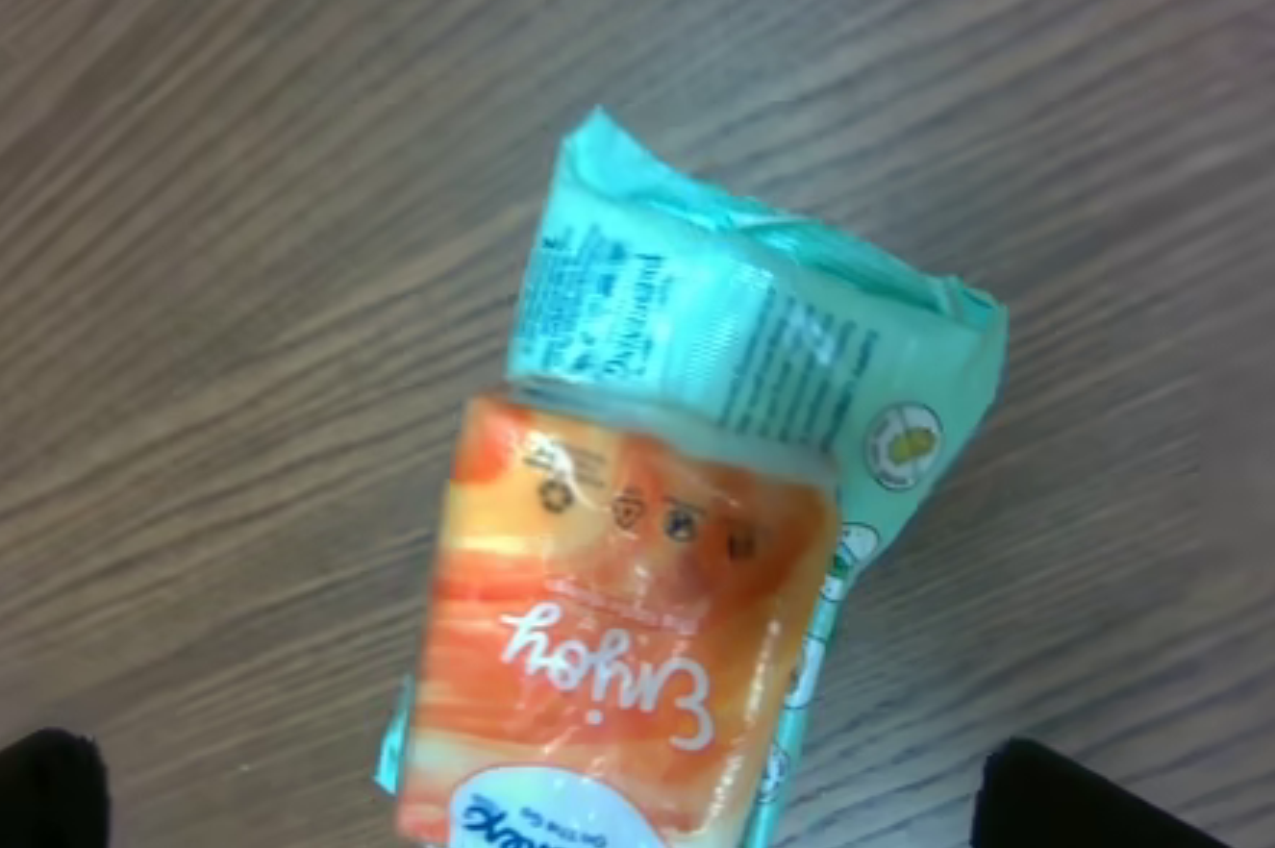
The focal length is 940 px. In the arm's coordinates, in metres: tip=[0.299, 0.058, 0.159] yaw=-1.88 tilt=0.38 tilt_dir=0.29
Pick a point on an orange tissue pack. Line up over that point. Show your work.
Orange tissue pack: pixel (641, 529)
Spot straight below the gripper: (605, 659)
Offset right in the image ≈ 0.005 m
Offset up in the image ≈ 0.020 m
Image right, in the arm's axes = (cos(yaw), sin(yaw)) = (cos(-1.88), sin(-1.88)) = (-0.304, -0.953)
Image up, in the arm's axes = (-sin(yaw), cos(yaw)) = (0.953, -0.304)
Move = offset right × image right + offset up × image up = 0.005 × (-0.304, -0.953) + 0.020 × (0.953, -0.304) = (0.018, -0.011) m
New position = tip + move = (0.299, 0.058) + (0.018, -0.011) = (0.317, 0.047) m
Length of the move = √(0.018² + (-0.011)²) = 0.021 m
Already lined up (within 0.02 m)? 0.021 ≥ 0.02, so no
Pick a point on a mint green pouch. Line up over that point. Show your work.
Mint green pouch: pixel (711, 310)
Spot straight below the gripper: (605, 659)
Offset right in the image ≈ 0.012 m
Offset up in the image ≈ 0.048 m
Image right, in the arm's axes = (cos(yaw), sin(yaw)) = (cos(-1.88), sin(-1.88)) = (-0.304, -0.953)
Image up, in the arm's axes = (-sin(yaw), cos(yaw)) = (0.953, -0.304)
Move = offset right × image right + offset up × image up = 0.012 × (-0.304, -0.953) + 0.048 × (0.953, -0.304) = (0.042, -0.026) m
New position = tip + move = (0.299, 0.058) + (0.042, -0.026) = (0.341, 0.032) m
Length of the move = √(0.042² + (-0.026)²) = 0.049 m
Already lined up (within 0.02 m)? 0.049 ≥ 0.02, so no
